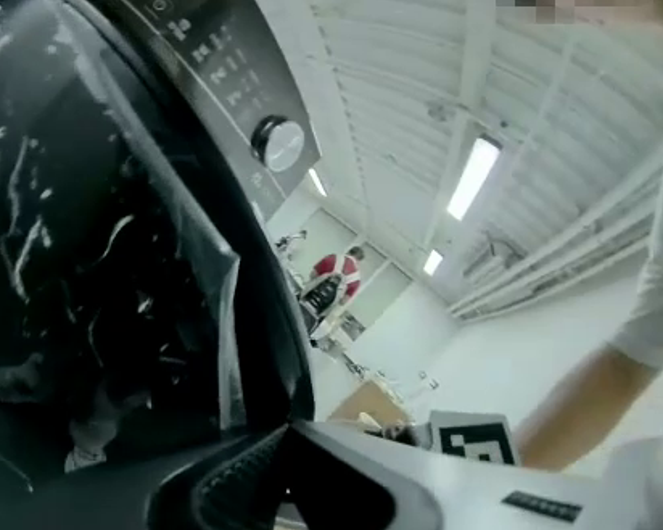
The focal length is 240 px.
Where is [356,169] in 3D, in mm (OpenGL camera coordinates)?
(478, 1728, -4418)

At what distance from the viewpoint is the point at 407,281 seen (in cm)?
551.9

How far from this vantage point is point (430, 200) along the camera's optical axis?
353.6 cm

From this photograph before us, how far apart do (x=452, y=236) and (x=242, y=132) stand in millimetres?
3966

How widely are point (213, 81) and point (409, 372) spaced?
5429mm

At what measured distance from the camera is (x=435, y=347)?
4894 millimetres

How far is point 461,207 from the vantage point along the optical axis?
248.3 centimetres

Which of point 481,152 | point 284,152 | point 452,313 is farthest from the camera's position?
point 452,313

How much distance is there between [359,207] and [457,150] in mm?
3429

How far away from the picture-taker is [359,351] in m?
5.081

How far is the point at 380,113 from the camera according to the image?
2.781 metres

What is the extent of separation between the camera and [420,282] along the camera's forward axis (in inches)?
215.49

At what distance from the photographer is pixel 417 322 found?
202.51 inches

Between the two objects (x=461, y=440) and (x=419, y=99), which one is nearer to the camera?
(x=461, y=440)

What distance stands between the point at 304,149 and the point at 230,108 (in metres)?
0.145

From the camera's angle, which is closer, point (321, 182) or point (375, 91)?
point (375, 91)

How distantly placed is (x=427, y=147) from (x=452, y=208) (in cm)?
76.8

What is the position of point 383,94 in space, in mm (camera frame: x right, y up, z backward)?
(616, 1853, -2453)

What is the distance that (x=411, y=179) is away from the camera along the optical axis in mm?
3496

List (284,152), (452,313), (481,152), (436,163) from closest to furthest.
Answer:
(284,152) < (481,152) < (436,163) < (452,313)

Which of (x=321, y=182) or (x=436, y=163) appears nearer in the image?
(x=436, y=163)

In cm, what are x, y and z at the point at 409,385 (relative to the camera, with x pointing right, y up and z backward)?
(165.0, -236.9, -451.1)

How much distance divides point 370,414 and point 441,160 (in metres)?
2.856
